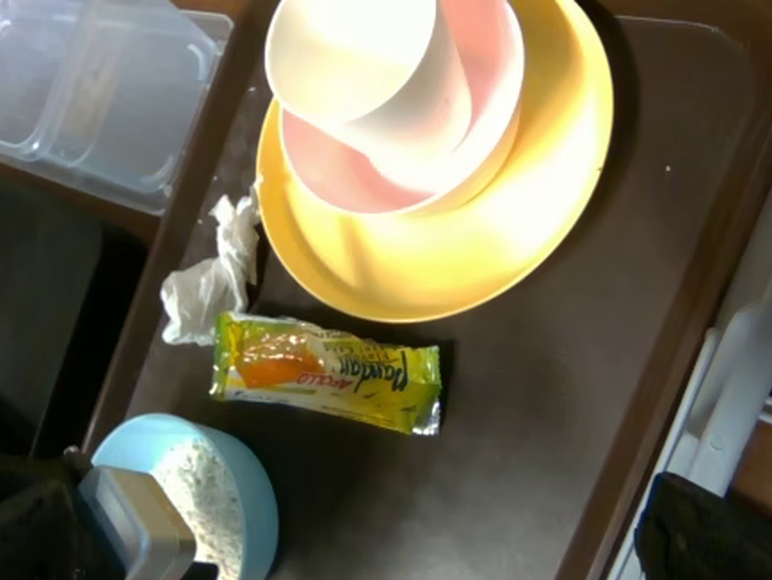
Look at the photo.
1. Looking from the camera, on which side of the white cup at 361,54 would you fail to find the white tissue at 203,290, right or left?
right
2. Would a coin placed midway between the white cup at 361,54 and the white tissue at 203,290 be on the right of the white tissue at 203,290 in the photo?
yes
